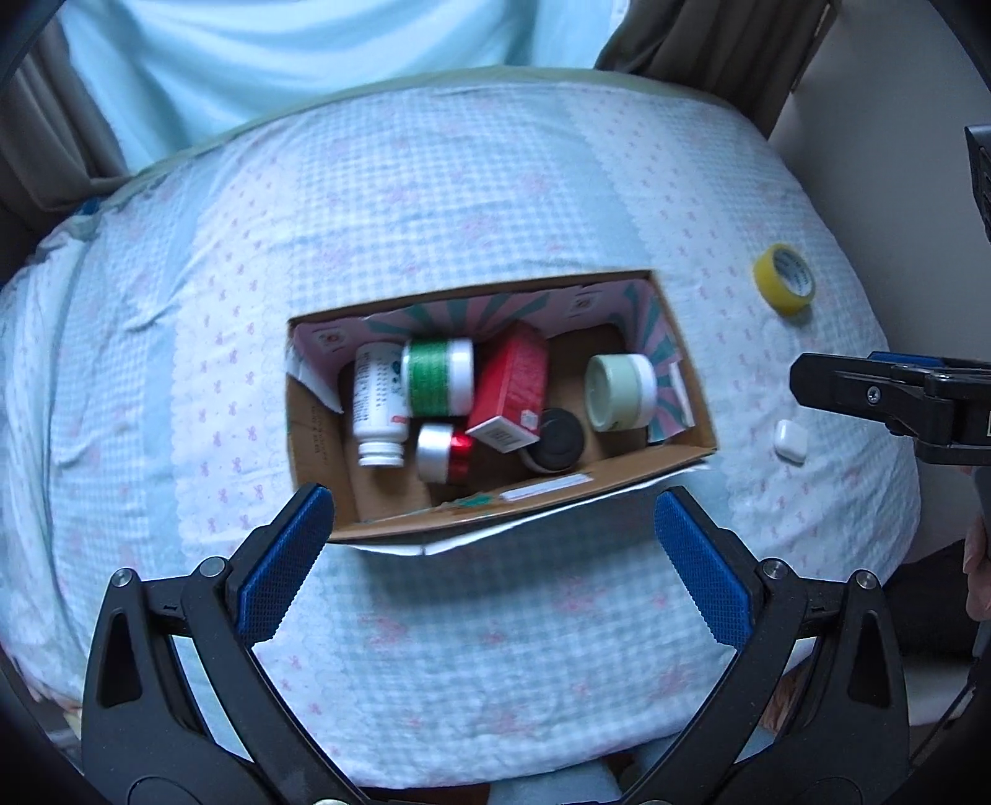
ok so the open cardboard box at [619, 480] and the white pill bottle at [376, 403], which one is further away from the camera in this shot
The white pill bottle.
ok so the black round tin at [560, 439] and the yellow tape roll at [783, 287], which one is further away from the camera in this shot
The yellow tape roll.
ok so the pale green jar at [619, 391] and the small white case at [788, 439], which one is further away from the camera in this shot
The small white case.
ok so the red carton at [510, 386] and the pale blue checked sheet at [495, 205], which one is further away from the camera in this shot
The pale blue checked sheet.
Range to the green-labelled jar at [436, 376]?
280 millimetres.
